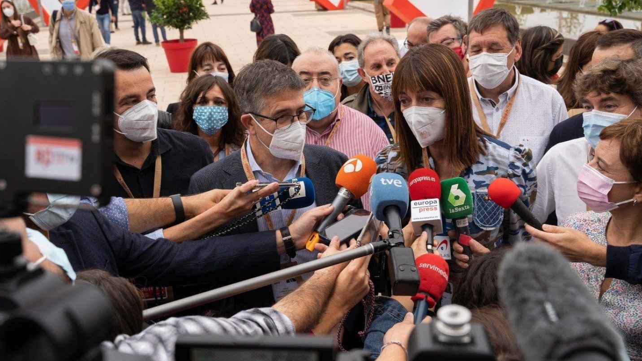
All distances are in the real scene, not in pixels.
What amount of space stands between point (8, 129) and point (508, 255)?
2.60ft

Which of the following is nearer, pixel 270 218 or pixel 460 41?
pixel 270 218

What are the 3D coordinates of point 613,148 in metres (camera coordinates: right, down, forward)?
(1.27, -0.14, 2.71)

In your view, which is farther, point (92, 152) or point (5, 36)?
point (5, 36)

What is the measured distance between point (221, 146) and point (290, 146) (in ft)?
5.81

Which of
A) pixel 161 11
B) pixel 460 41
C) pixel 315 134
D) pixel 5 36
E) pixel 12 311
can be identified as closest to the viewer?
pixel 12 311

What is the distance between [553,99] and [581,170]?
128 centimetres

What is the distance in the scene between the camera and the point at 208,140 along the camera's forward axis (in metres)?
4.88

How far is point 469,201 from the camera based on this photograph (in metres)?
2.74

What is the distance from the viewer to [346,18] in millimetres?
25979

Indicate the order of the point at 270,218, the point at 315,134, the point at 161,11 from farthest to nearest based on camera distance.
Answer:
1. the point at 161,11
2. the point at 315,134
3. the point at 270,218

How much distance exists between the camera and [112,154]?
0.92 metres

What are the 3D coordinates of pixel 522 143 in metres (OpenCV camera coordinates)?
(1.34, -0.25, 4.15)

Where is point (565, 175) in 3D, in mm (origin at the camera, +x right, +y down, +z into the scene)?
(1330, -29, 3388)

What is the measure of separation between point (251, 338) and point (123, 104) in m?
2.73

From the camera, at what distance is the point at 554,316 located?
0.88 m

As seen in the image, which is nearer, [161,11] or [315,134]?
[315,134]

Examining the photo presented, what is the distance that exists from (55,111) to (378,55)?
169 inches

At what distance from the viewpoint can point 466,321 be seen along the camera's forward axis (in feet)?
3.70

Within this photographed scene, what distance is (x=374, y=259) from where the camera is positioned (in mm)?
2668

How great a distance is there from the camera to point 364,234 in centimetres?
235

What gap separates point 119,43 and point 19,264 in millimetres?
21350

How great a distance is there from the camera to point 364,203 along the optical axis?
3.83 metres
